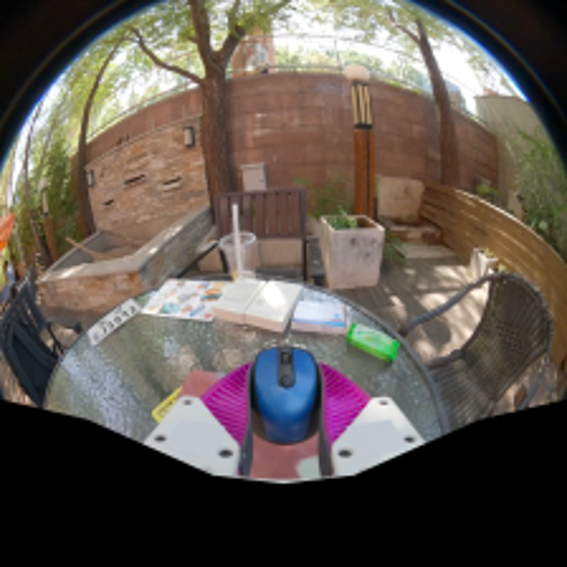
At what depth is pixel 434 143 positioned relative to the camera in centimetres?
243.7

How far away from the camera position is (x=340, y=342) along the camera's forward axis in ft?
1.189

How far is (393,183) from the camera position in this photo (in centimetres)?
279.2

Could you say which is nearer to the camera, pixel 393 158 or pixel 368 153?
pixel 368 153

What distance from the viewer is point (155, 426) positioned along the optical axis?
228 millimetres

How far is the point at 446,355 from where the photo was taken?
0.656m

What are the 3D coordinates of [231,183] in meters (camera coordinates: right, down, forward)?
(-0.758, -1.443, 2.934)

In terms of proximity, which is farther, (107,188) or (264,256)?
(107,188)

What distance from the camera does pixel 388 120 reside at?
93.13 inches

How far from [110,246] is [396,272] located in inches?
178.88

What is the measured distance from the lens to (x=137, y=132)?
232.3 centimetres

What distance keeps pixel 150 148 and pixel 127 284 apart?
236.1cm

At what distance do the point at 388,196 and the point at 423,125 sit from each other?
1.573m

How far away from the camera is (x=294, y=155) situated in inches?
109.59

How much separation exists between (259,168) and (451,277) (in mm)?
2775

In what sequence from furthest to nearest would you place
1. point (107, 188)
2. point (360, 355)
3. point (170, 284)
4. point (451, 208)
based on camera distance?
point (107, 188) → point (451, 208) → point (170, 284) → point (360, 355)

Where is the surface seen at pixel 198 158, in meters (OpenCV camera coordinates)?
(-1.185, -1.736, 2.566)

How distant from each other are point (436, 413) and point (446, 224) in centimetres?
310.3

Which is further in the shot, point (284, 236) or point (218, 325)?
point (284, 236)

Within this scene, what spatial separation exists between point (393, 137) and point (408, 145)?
0.295 m

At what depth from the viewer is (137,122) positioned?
2217mm

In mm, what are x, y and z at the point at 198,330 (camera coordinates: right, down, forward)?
(-168, 94, 410)

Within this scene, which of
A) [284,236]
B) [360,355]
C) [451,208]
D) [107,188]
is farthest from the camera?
[107,188]
